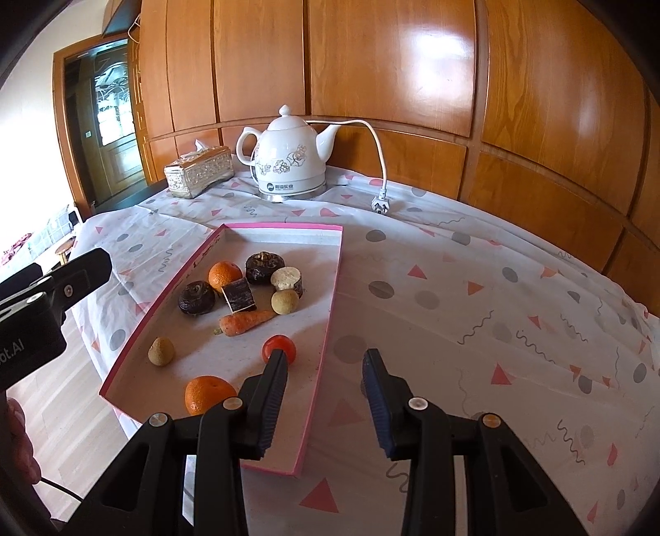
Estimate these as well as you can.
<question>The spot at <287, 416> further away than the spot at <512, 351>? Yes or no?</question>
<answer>no</answer>
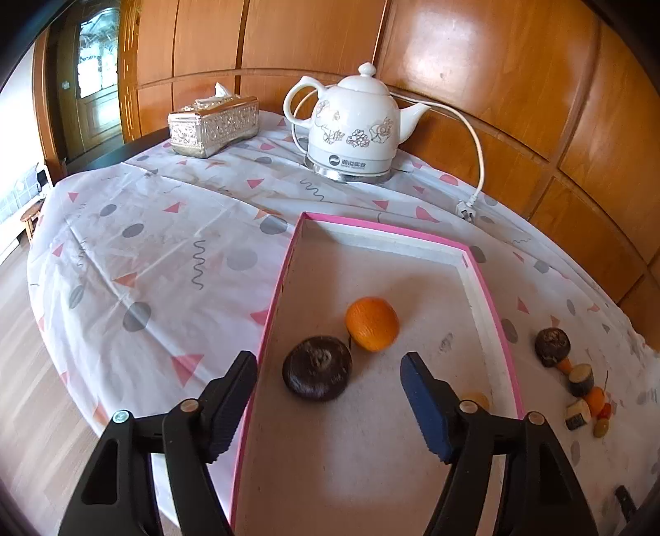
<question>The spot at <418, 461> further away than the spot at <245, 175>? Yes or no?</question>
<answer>no</answer>
